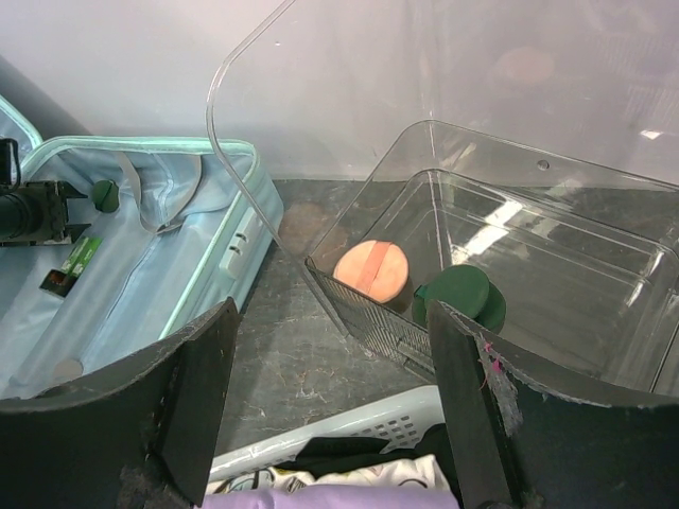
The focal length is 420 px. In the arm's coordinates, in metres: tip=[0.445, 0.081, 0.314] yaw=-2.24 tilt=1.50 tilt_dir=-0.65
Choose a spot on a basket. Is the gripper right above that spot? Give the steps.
Basket: at (399, 419)
Where the gripper would land: (408, 445)
Gap right in the picture: about -0.002 m
Gap up in the picture: about 0.014 m
Picture right, in the arm's axes = (cos(yaw), sin(yaw)) = (cos(-2.24), sin(-2.24)) = (-0.620, -0.784)
Picture up, in the arm's axes = (-sin(yaw), cos(yaw)) = (0.784, -0.620)
Move = gap right * picture right + gap up * picture up = -0.002 * (-0.620, -0.784) + 0.014 * (0.784, -0.620) = (0.012, -0.007) m
Target = tip + move = (0.445, 0.081) + (0.012, -0.007) = (0.457, 0.074) m
Distance to move = sqrt(0.012^2 + (-0.007)^2) = 0.014 m
Lined up (within 0.02 m)? 0.014 < 0.02, so yes
